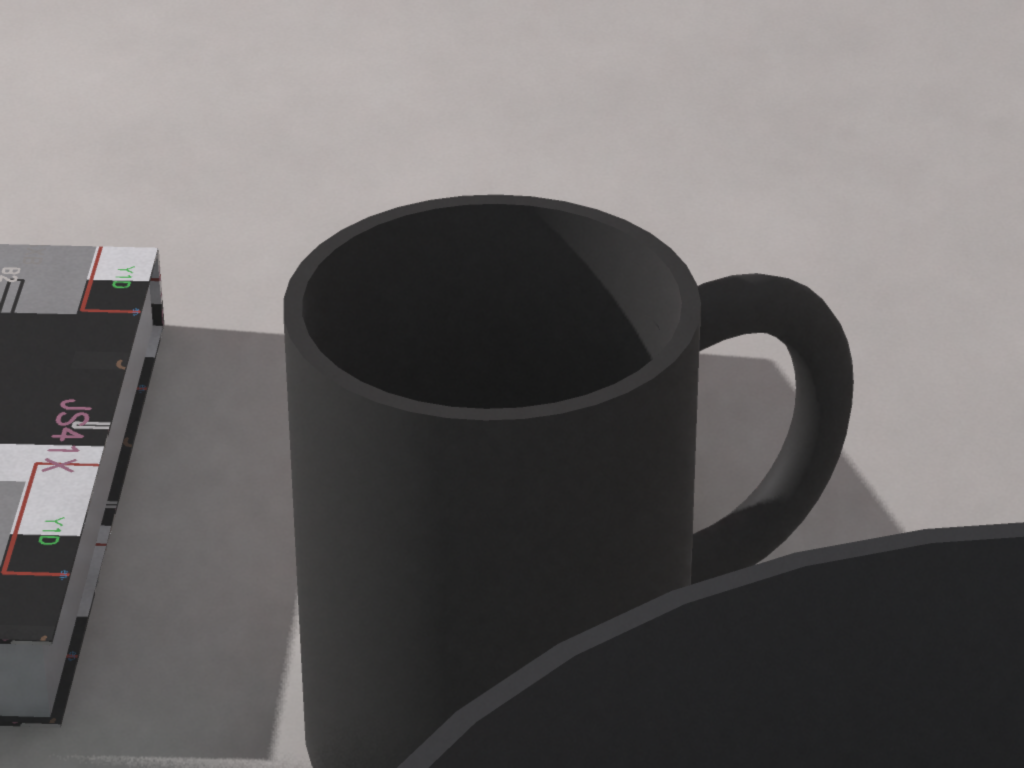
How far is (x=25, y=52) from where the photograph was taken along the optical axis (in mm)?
749

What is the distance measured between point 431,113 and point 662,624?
35.1cm

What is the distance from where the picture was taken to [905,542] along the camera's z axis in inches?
15.68

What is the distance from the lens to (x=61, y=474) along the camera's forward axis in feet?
1.887

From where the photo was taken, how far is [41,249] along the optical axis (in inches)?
25.17

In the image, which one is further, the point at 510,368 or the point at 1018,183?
the point at 1018,183

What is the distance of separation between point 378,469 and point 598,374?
6.5cm

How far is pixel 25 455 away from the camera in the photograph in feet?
1.903

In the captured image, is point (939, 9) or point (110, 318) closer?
point (110, 318)

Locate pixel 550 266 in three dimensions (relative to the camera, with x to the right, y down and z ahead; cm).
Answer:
(0.6, -1.9, 52.7)

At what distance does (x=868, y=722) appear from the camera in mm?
411

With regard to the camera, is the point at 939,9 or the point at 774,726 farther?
the point at 939,9

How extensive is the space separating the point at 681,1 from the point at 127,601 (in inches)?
10.21

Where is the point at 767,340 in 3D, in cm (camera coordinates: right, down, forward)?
(5.2, -0.9, 64.6)

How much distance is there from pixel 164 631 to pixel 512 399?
3.09 inches

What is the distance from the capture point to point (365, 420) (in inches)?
18.83

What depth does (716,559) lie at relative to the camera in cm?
54.7
